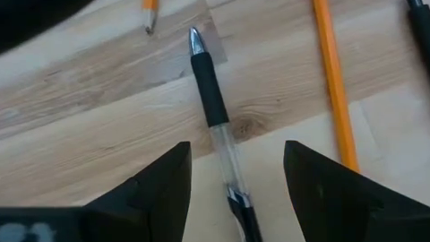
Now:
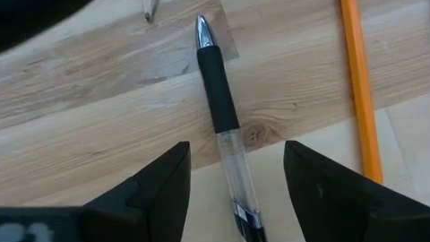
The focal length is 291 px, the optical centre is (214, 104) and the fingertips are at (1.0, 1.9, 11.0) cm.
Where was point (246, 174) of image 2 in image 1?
[236, 161]
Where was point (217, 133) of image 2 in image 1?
[210, 127]
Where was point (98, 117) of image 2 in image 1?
[109, 118]
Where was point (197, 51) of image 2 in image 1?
[191, 57]
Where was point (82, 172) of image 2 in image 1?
[98, 164]
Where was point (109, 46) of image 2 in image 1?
[116, 56]
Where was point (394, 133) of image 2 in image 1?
[368, 123]
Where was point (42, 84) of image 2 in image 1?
[60, 91]
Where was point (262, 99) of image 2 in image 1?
[249, 97]
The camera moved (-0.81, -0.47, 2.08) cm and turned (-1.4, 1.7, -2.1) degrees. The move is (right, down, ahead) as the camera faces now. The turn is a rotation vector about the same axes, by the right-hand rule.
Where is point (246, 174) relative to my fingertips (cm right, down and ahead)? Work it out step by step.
Same point in image 1: (236, 161)
Lens distortion: small
With the camera's turn undone = (236, 161) rotated by (1.4, -1.7, 2.1) degrees = (225, 154)
Disparity in x = 225 - 246 = -21 px
Pixels from centre = 225 - 214 = 11 px
Depth = (focal length * move right - pixels from centre * move ahead) / disparity = (291 * (-0.81) - 11 * 2.08) / (-21) = (-235.71 - 22.88) / (-21) = -258.59 / (-21) = 12.3 cm
Right of the camera = (x - centre x) * depth / focal length = (246 - 214) * 12.3 / 291 = 1.4 cm
Down from the camera = (y - centre y) * depth / focal length = (174 - 104) * 12.3 / 291 = 3.0 cm
From the fingertips = (right, down, depth) - fingertips = (1.4, 3.0, 12.3) - (1.0, 1.9, 11.0) = (0.4, 1.1, 1.3) cm
Between the fingers? maybe
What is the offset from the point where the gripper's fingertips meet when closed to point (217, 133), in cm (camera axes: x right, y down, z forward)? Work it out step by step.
Same point in image 1: (210, 127)
Lens distortion: small
With the camera's turn undone = (210, 127) rotated by (1.4, -1.7, 2.1) degrees = (201, 120)
Disparity in x = 201 - 217 = -16 px
Pixels from centre = 201 - 214 = -13 px
Depth = (focal length * move right - pixels from centre * move ahead) / disparity = (291 * (-0.81) - (-13) * 2.08) / (-16) = (-235.71 - (-27.04)) / (-16) = -208.67 / (-16) = 13.0 cm
Right of the camera = (x - centre x) * depth / focal length = (217 - 214) * 13.0 / 291 = 0.1 cm
Down from the camera = (y - centre y) * depth / focal length = (133 - 104) * 13.0 / 291 = 1.3 cm
From the fingertips = (right, down, depth) - fingertips = (0.1, 1.3, 13.0) - (1.0, 1.9, 11.0) = (-0.9, -0.6, 2.0) cm
Between the fingers? no
